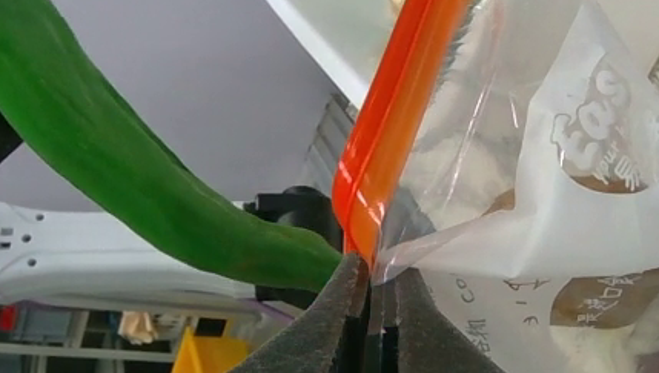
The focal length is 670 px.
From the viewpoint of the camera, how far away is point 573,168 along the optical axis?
133 millimetres

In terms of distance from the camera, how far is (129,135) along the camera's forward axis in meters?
0.139

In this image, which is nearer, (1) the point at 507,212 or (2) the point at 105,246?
(1) the point at 507,212

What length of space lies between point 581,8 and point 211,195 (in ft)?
0.303

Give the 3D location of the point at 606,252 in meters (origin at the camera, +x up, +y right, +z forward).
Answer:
(-0.014, 0.058, 0.134)

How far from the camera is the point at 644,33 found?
0.351 m

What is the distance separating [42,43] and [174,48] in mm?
623

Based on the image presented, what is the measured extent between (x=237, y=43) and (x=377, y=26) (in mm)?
196

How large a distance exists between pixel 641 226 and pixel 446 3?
63mm

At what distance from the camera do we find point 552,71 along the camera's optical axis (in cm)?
13.5

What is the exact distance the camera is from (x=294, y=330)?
97mm

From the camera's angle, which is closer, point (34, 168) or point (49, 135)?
point (49, 135)

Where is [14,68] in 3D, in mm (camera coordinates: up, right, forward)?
(21, -55, 125)

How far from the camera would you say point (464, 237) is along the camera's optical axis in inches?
5.13

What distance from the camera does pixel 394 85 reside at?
13.0 cm

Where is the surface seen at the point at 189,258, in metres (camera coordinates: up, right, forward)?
(-0.016, -0.031, 0.155)

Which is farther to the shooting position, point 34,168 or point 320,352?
point 34,168

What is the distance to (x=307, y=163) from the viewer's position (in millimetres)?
841

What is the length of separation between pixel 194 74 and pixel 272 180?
6.57 inches

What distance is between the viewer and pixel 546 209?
0.132m

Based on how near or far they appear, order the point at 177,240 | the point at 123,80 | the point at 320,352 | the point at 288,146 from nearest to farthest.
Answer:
the point at 320,352, the point at 177,240, the point at 123,80, the point at 288,146

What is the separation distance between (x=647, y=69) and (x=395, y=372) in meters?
0.351

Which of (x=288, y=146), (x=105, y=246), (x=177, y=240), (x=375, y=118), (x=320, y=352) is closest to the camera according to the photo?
(x=320, y=352)
